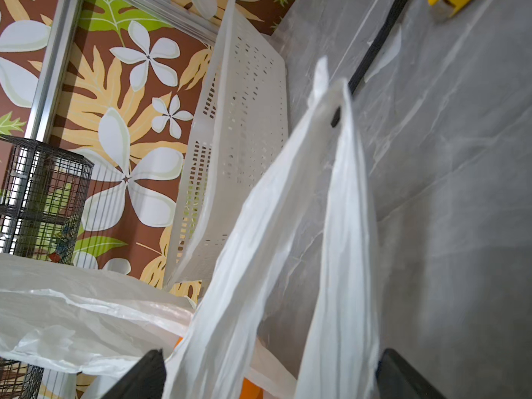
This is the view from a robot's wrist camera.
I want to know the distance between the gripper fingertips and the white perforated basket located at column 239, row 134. 20.0 cm
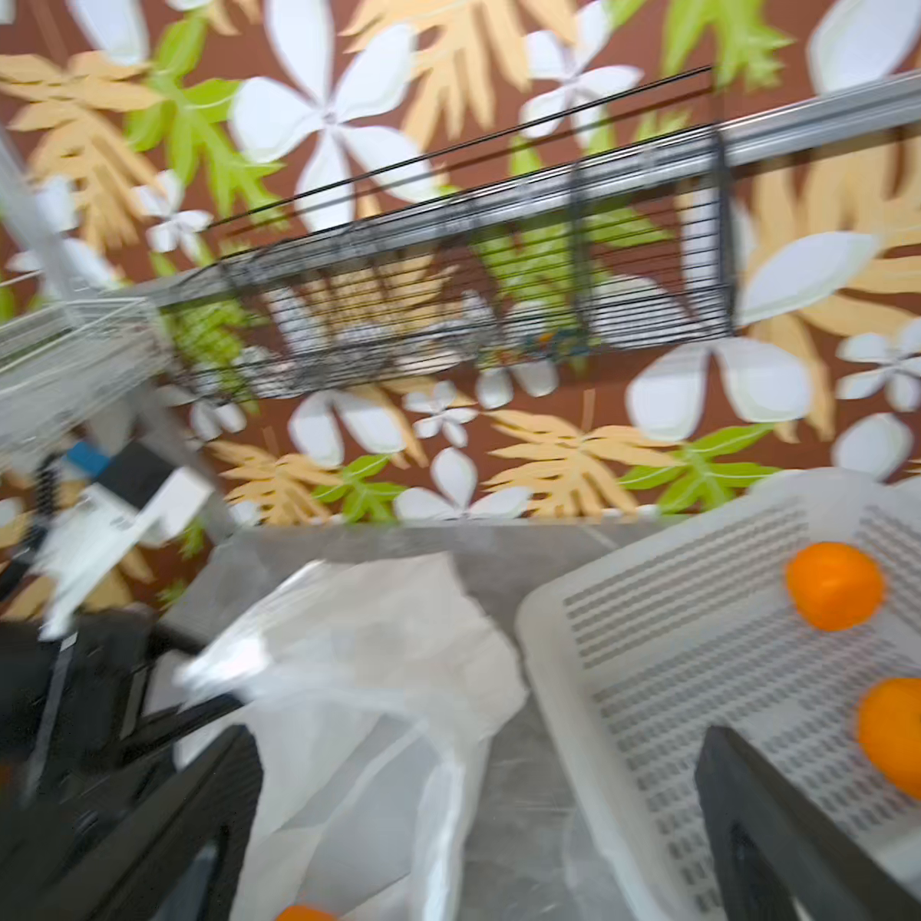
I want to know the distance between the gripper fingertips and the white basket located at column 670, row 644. 43.4 cm
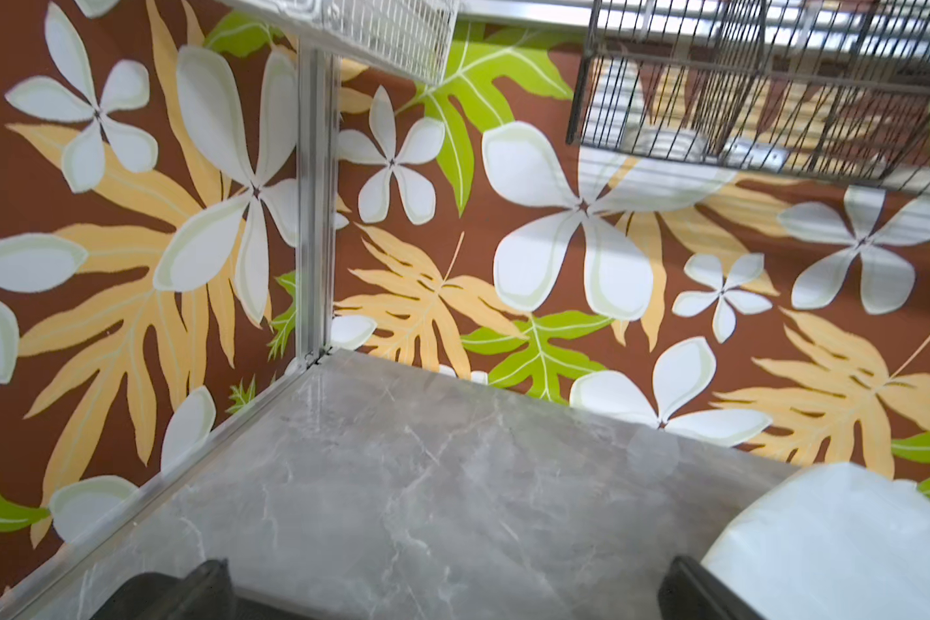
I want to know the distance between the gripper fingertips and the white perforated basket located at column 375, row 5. 31.8 cm
